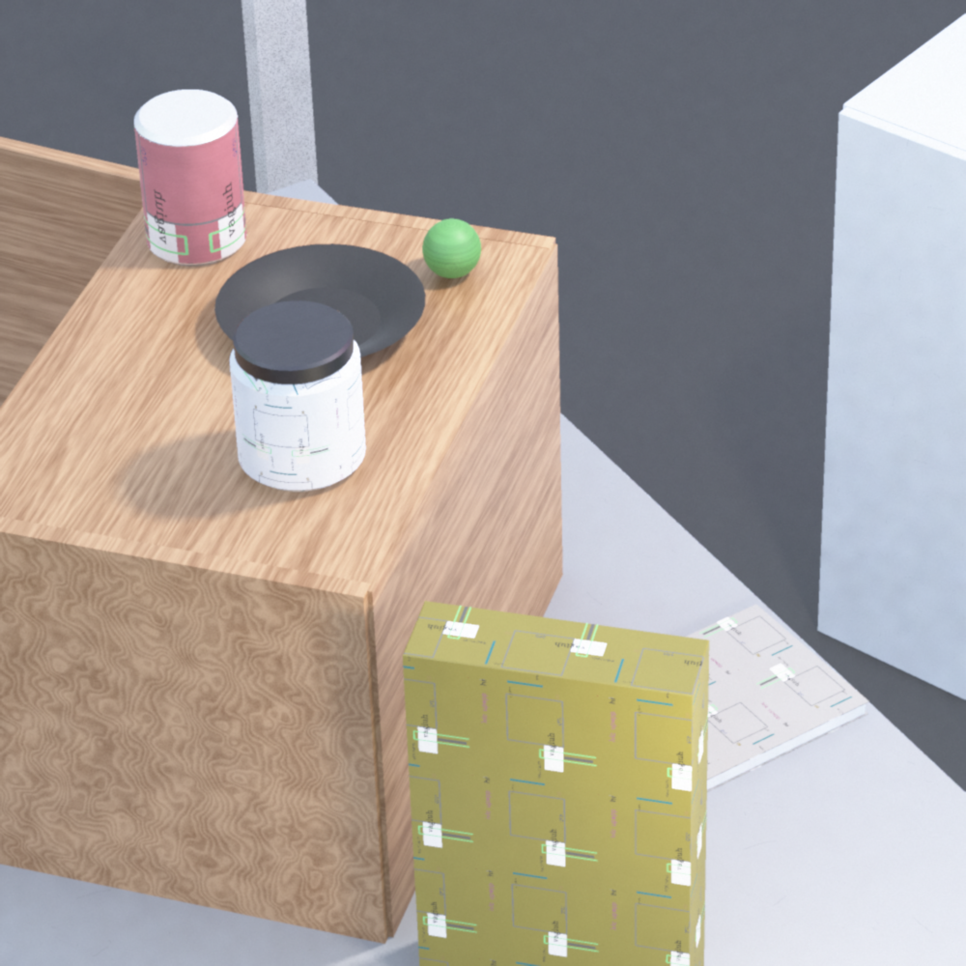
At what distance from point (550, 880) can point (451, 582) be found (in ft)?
0.79

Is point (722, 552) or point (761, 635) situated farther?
point (722, 552)

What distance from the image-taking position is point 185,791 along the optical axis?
7.780 feet

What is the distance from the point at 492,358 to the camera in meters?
2.42

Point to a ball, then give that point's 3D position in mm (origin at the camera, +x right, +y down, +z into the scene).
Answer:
(451, 248), at (-22, -168, 2469)

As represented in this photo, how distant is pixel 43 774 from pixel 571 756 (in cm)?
41.6

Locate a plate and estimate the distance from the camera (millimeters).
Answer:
(331, 281), 2488 millimeters

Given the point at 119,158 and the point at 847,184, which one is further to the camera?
the point at 119,158

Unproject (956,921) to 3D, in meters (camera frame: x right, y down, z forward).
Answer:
(0.330, 0.305, 2.404)

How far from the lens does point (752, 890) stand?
7.987 feet

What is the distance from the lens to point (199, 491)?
2.31 m

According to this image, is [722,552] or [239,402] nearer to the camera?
[239,402]

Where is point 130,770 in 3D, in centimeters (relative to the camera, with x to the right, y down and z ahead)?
(-24.3, 19.8, 237.6)

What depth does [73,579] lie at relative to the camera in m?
2.28

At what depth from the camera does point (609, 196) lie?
464.0cm

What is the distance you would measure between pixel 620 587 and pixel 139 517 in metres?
0.54

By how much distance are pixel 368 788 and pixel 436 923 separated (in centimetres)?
10.2

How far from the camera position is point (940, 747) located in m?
3.75

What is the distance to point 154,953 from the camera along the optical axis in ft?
7.88
